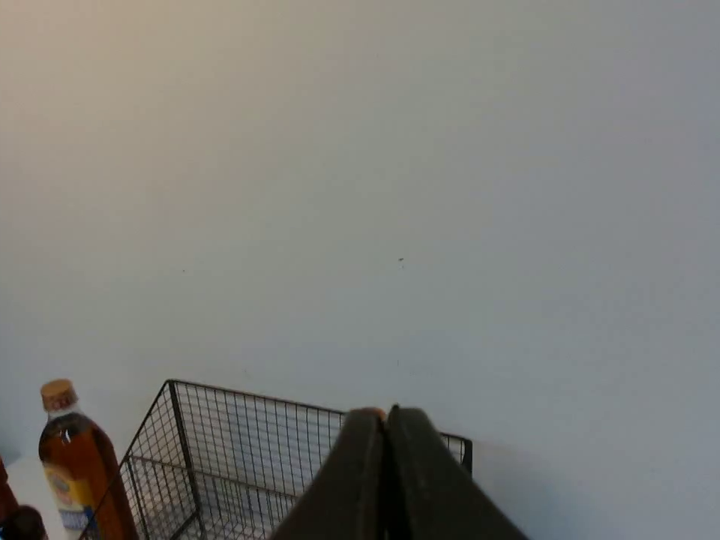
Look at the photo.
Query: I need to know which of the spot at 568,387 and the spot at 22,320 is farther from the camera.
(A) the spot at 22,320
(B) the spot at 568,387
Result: A
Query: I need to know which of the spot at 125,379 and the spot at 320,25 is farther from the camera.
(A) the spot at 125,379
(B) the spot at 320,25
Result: A
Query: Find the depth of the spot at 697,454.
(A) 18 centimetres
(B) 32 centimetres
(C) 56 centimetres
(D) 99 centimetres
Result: C
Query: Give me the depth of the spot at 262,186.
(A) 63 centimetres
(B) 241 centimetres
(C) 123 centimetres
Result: A
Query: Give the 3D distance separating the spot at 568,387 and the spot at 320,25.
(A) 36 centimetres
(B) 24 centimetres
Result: A
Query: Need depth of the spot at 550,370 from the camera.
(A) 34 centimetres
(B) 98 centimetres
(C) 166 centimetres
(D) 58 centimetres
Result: D
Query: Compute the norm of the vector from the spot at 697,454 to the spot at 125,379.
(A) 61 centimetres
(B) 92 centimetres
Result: A
